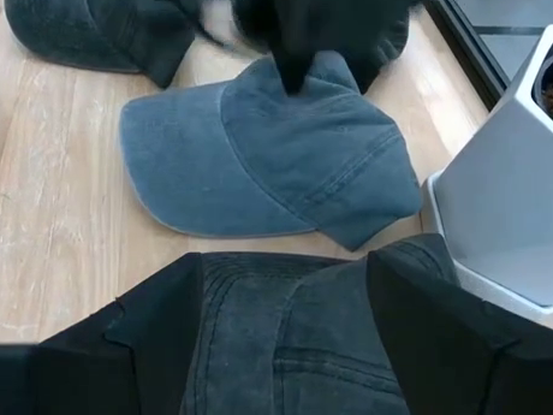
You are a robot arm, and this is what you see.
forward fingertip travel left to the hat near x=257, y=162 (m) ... 0.15
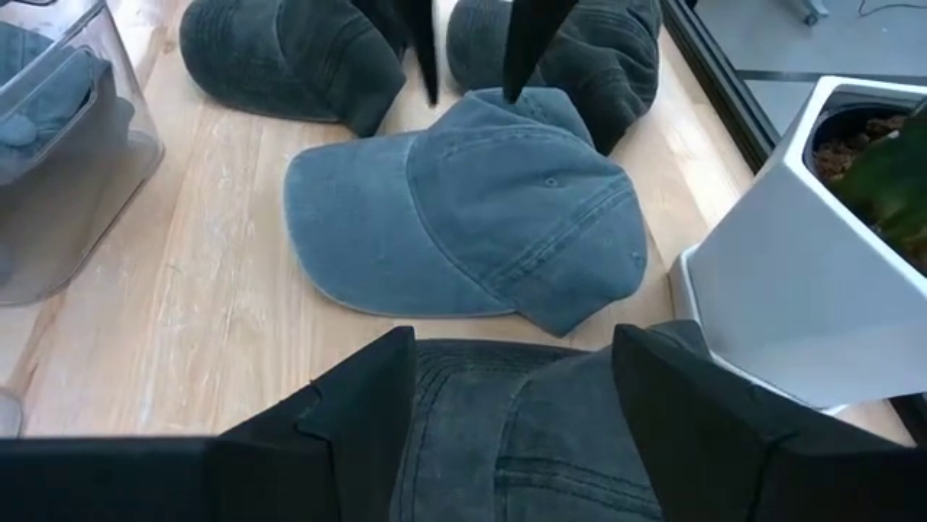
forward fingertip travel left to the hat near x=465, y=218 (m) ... 0.15
